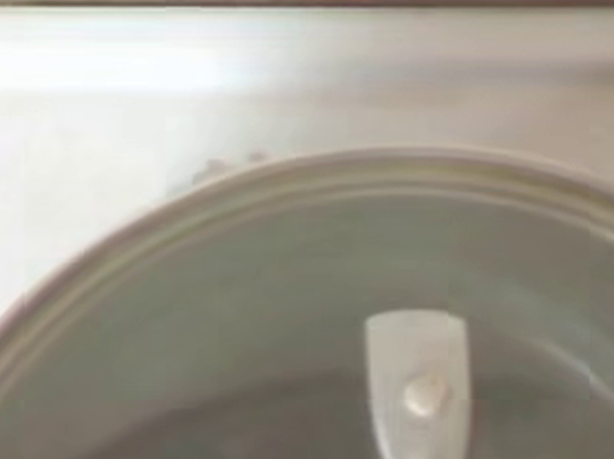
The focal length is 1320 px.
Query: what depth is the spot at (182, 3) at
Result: About 30.7 cm
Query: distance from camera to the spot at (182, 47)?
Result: About 30.2 cm
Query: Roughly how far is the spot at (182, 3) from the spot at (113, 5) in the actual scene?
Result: About 1.6 cm
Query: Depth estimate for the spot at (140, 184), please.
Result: About 29.8 cm
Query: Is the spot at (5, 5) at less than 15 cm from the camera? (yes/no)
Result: No
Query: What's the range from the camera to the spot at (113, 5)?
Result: About 30.6 cm
